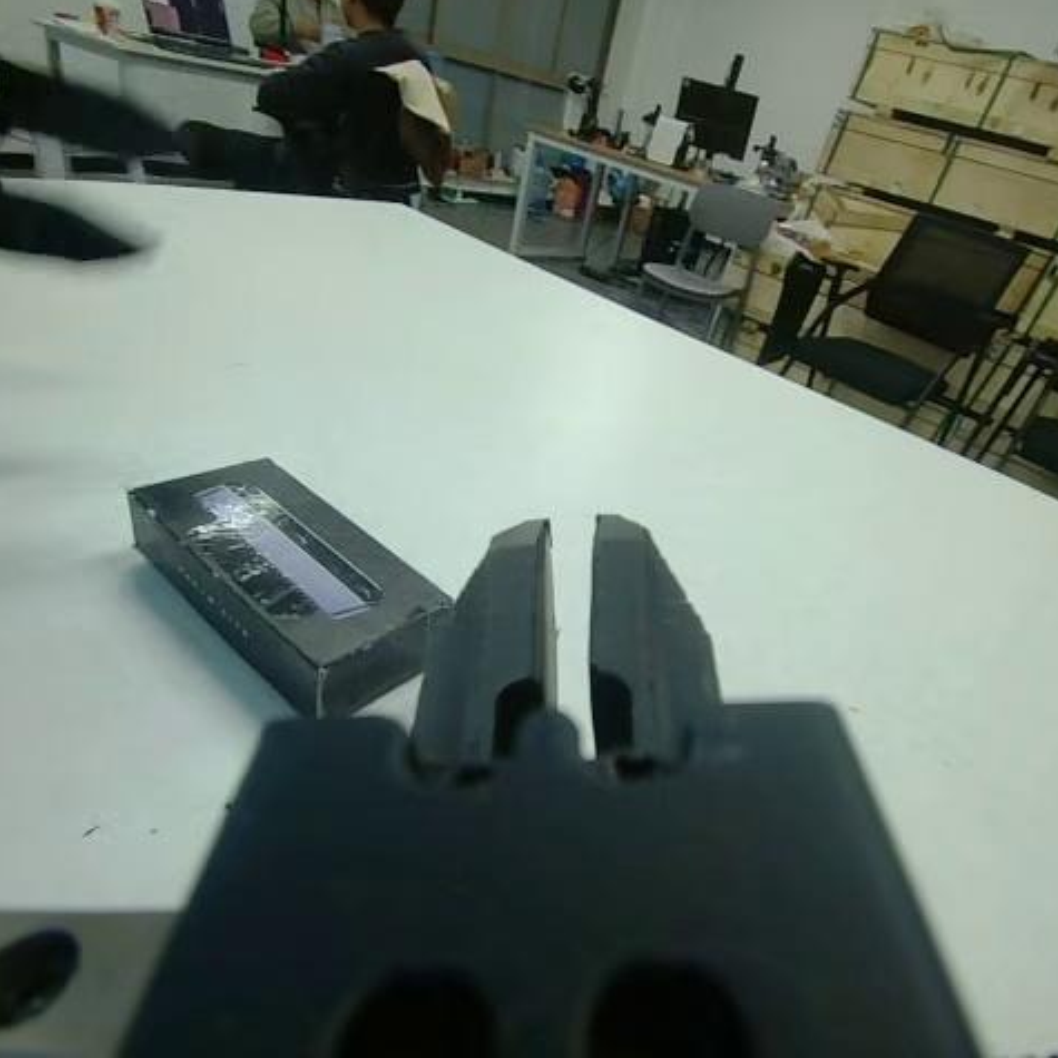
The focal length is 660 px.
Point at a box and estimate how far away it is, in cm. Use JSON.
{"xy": [306, 595], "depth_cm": 22.1}
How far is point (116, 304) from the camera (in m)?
0.435
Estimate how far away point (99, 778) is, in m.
0.178
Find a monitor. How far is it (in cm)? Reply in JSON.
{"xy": [720, 112], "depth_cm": 337.2}
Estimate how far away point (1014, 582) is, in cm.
39.7
